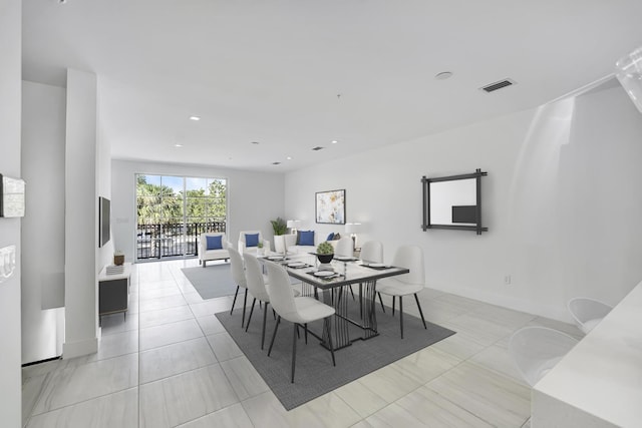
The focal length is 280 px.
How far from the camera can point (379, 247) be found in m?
3.90

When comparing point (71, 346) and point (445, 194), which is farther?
point (445, 194)

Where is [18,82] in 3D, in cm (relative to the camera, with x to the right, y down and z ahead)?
(-143, -62, 132)

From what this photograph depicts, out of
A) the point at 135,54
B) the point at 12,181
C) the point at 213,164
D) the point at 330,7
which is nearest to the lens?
the point at 12,181

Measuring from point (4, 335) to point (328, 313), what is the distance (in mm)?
1957

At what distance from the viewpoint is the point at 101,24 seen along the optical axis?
202 cm

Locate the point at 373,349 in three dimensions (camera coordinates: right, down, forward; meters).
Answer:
(0.52, 1.34, 2.75)

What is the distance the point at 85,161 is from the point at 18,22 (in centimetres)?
172

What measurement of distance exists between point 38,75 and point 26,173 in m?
0.97

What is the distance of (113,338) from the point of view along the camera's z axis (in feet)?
9.98

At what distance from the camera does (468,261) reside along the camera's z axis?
14.2ft

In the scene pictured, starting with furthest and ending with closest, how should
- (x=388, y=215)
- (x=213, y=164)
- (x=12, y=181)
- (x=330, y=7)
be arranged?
1. (x=213, y=164)
2. (x=388, y=215)
3. (x=330, y=7)
4. (x=12, y=181)

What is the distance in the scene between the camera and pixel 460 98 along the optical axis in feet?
10.8

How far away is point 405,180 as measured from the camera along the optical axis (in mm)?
5270

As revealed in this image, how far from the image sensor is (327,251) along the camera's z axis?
3188mm

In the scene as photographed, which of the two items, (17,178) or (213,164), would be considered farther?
(213,164)

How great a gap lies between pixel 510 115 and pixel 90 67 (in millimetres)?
4921

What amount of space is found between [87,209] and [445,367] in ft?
12.0

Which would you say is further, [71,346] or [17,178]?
[71,346]

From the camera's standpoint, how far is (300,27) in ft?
6.73

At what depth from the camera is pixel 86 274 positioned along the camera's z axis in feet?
8.93

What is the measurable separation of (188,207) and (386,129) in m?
6.33

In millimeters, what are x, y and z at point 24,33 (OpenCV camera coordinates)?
(-2232, -1359, 2096)
